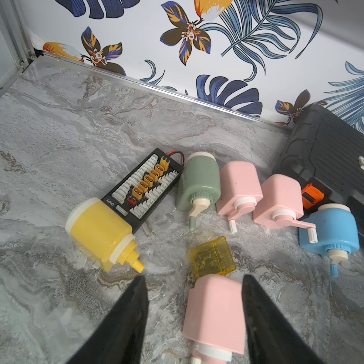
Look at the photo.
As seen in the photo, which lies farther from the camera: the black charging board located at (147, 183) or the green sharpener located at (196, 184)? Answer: The black charging board
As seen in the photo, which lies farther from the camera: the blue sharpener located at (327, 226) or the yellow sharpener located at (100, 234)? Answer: The blue sharpener
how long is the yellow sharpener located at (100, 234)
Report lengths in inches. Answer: 4.5 in
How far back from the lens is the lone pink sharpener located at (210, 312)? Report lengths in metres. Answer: 0.217 m
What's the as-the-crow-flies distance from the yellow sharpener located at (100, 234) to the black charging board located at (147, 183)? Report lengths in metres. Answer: 0.126 m
